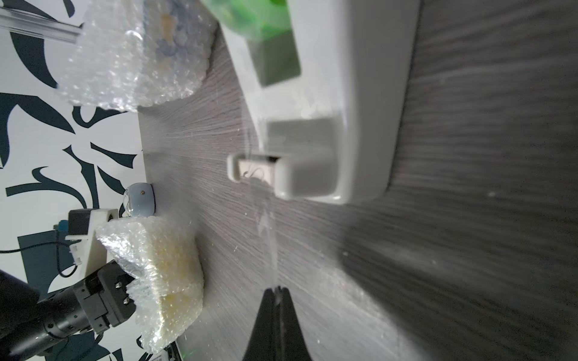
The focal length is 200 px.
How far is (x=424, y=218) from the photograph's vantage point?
68 mm

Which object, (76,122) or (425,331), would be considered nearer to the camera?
(425,331)

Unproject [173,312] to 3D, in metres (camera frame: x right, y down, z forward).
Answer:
(-0.118, 0.134, 0.221)

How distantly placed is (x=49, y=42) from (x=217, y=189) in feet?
2.175

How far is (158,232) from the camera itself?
230 millimetres

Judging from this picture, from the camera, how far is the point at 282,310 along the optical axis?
3.05 inches

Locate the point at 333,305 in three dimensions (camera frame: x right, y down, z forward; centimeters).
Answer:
(2.7, 6.0, 10.5)

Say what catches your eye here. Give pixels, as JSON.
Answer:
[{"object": "film", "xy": [162, 46]}, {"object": "white tape dispenser", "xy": [359, 124]}]

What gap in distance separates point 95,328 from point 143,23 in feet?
1.015

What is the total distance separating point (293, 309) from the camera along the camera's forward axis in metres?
0.078

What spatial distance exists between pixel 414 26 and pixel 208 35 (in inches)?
5.99

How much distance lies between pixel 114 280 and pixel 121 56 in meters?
0.245

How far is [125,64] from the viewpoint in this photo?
126mm

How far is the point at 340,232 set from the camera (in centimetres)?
9.7

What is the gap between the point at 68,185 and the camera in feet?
1.812

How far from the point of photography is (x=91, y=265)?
0.874 ft

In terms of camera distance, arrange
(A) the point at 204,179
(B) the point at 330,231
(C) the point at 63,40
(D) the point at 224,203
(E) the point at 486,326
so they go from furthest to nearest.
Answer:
(C) the point at 63,40 > (A) the point at 204,179 > (D) the point at 224,203 > (B) the point at 330,231 > (E) the point at 486,326
